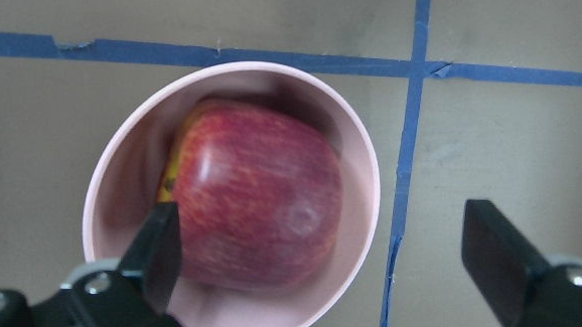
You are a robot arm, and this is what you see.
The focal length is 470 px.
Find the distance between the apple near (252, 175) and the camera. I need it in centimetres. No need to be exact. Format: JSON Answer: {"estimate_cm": 18}
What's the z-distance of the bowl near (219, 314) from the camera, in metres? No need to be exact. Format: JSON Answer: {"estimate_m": 0.20}
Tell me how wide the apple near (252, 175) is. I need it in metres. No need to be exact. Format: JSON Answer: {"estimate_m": 0.07}
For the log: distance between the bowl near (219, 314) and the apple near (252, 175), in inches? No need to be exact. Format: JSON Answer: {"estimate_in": 3}
